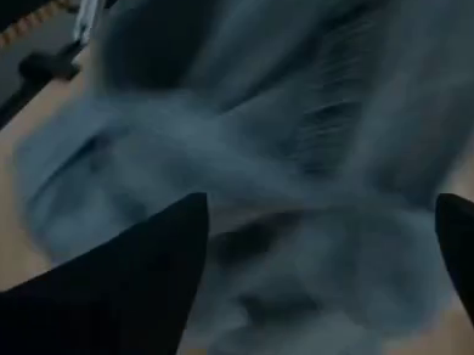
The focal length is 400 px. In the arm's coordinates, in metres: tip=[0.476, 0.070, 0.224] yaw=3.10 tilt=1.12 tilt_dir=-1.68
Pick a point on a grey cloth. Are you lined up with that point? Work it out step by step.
Grey cloth: pixel (297, 103)
Going straight down, the gripper lands: below the picture
Gap right in the picture ≈ -0.009 m
Gap up in the picture ≈ 0.025 m
Picture right, in the arm's axes = (cos(yaw), sin(yaw)) = (cos(3.10), sin(3.10)) = (-0.999, 0.042)
Picture up, in the arm's axes = (-sin(yaw), cos(yaw)) = (-0.042, -0.999)
Move = gap right * picture right + gap up * picture up = -0.009 * (-0.999, 0.042) + 0.025 * (-0.042, -0.999) = (0.008, -0.025) m
Goal = tip + move = (0.476, 0.070) + (0.008, -0.025) = (0.484, 0.045) m
Length of the move = sqrt(0.008^2 + (-0.025)^2) = 0.026 m
Lined up (within 0.02 m)? 0.026 >= 0.02, so no
